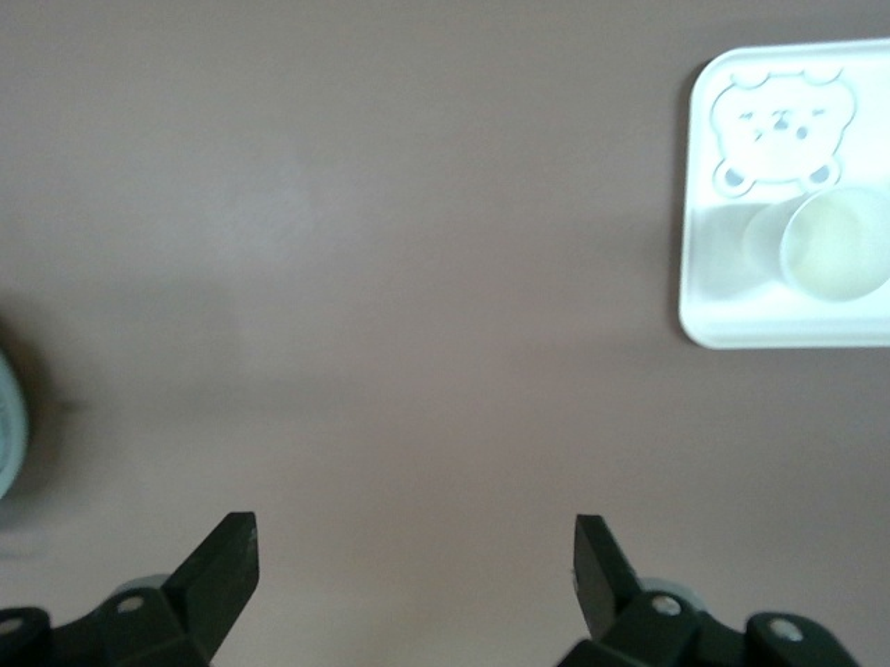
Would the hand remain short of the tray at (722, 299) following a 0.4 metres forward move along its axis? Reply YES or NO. NO.
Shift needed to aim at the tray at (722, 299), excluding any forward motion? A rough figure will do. Right 0.23 metres, up 0.07 metres.
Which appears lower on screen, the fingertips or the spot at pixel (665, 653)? The spot at pixel (665, 653).
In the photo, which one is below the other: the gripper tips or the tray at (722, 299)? The gripper tips.
